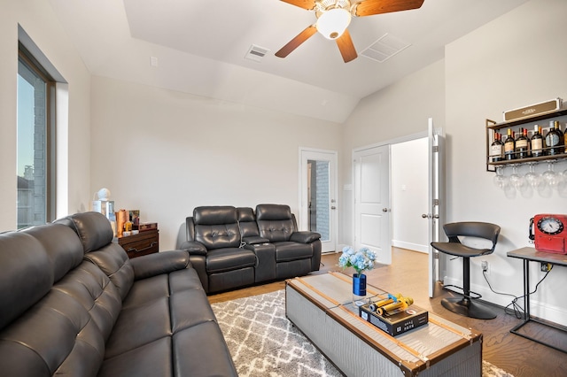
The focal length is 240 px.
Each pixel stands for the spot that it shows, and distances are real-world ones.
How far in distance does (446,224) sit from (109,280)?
3.47 m

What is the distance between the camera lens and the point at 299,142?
4.80 metres

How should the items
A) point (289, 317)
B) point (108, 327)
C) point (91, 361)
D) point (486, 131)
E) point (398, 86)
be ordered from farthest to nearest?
point (398, 86), point (486, 131), point (289, 317), point (108, 327), point (91, 361)

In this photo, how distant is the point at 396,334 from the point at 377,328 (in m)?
0.10

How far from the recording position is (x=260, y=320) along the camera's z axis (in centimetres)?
224

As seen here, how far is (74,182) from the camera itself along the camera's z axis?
2611 millimetres

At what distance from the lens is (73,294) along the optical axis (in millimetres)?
1185

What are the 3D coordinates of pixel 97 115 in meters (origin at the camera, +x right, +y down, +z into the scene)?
(-2.45, -0.96, 3.23)

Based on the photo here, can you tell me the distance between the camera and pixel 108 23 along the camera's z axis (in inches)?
100

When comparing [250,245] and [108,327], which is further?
[250,245]

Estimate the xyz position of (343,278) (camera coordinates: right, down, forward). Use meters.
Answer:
(0.54, 0.81, 2.21)

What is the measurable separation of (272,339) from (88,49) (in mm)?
3563

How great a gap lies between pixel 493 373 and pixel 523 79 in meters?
2.69

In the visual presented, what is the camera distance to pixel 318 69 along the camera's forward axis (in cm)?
366

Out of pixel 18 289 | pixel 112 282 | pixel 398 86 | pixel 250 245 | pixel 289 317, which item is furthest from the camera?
pixel 398 86

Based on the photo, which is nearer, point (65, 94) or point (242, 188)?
point (65, 94)

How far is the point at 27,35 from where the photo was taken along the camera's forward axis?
5.46 feet

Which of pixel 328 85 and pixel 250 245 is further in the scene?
pixel 328 85

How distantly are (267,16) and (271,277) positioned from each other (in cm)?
307

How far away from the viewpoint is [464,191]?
295 centimetres

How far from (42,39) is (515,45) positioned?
4296 mm

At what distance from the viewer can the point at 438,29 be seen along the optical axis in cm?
278

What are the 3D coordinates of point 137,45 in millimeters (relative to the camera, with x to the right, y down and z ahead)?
(-1790, -1758, 3004)
